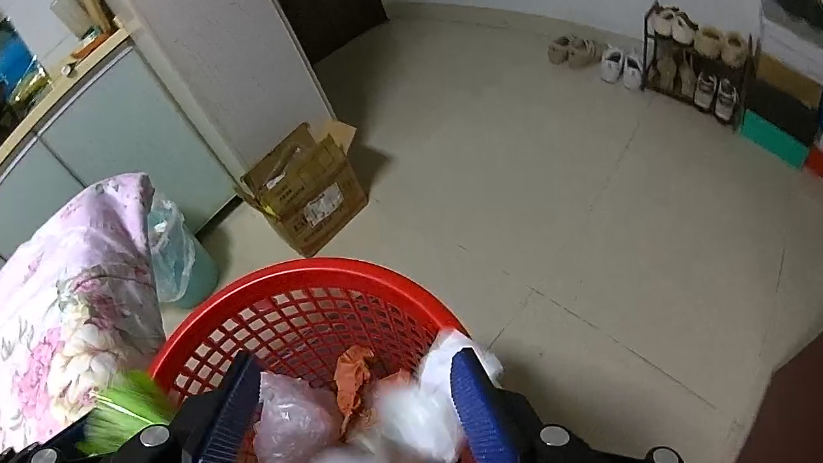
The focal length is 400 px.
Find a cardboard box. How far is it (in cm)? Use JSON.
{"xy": [306, 189], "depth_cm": 104.5}
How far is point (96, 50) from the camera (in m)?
0.838
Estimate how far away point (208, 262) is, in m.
1.199
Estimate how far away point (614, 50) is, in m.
1.128
